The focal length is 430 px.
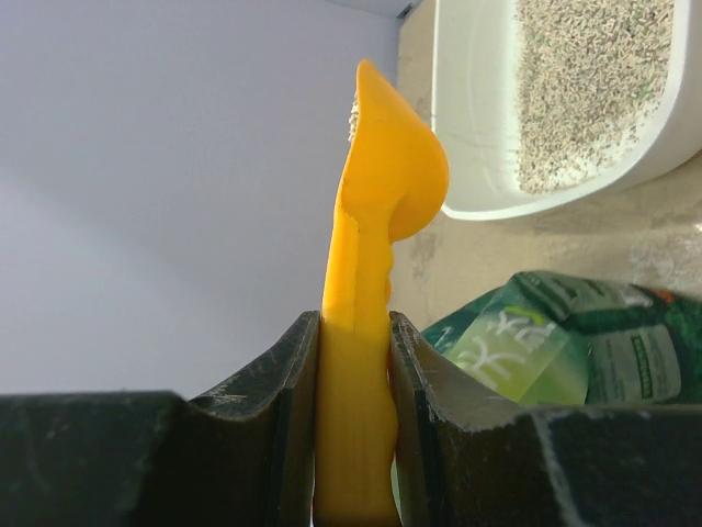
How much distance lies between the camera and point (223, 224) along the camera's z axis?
747 mm

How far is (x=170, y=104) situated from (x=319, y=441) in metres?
0.748

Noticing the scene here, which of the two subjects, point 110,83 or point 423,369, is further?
point 110,83

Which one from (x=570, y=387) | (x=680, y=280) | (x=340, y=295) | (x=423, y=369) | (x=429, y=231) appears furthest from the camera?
(x=429, y=231)

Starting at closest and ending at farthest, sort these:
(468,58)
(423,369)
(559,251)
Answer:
(423,369)
(559,251)
(468,58)

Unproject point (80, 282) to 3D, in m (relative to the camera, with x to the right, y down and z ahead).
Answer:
(-0.445, 0.020, 0.681)

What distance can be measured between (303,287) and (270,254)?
85mm

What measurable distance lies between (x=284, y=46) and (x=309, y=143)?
0.571 ft

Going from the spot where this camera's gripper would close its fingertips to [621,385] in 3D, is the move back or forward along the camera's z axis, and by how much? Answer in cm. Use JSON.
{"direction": "forward", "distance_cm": 10.2}

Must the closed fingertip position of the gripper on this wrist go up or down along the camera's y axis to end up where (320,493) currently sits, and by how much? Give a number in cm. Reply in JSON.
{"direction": "down", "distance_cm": 3.4}

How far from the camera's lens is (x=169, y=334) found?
2.380 ft

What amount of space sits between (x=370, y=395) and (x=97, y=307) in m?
0.719

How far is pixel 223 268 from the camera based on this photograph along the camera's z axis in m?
0.751

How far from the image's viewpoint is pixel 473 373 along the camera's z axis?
0.710 ft

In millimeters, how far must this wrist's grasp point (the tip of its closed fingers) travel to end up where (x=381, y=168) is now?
60

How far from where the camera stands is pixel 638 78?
1.057 ft

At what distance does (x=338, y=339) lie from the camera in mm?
122

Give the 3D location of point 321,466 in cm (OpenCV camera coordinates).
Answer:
(-0.9, 4.7, 10.3)

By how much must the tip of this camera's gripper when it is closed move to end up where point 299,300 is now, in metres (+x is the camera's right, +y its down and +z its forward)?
(-0.108, 0.037, 0.647)

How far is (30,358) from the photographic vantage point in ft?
2.182

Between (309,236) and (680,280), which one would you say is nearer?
(680,280)

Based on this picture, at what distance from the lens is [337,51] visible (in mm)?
793

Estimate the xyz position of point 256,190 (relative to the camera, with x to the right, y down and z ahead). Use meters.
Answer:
(-0.183, -0.141, 0.762)

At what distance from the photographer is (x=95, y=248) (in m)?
0.685

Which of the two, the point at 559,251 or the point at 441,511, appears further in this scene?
the point at 559,251

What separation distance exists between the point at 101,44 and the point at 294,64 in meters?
0.307

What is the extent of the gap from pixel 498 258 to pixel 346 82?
497 millimetres
